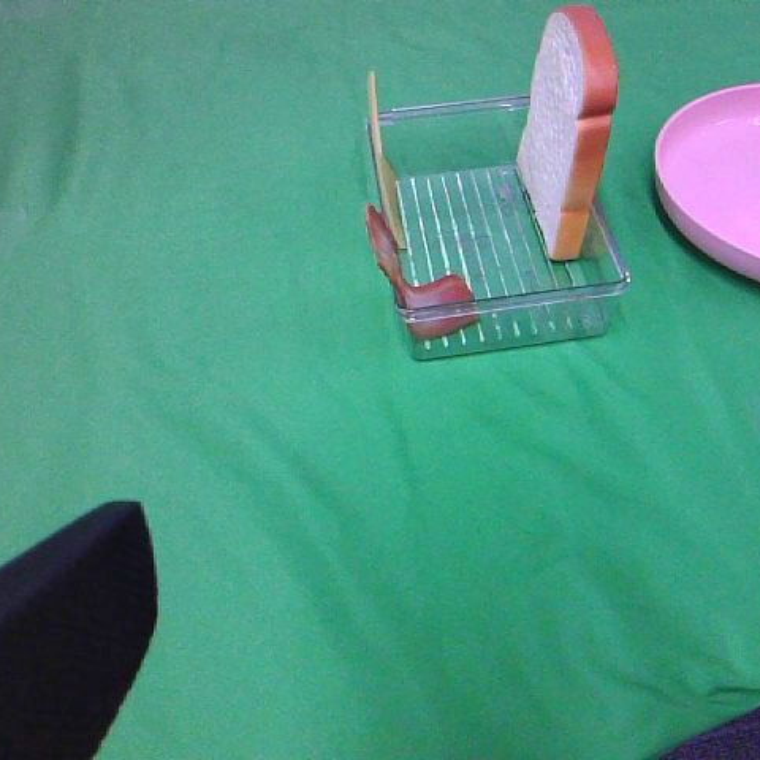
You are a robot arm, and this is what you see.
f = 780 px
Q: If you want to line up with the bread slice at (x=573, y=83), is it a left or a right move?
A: right
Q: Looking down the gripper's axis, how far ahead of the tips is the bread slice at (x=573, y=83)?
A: 36 cm
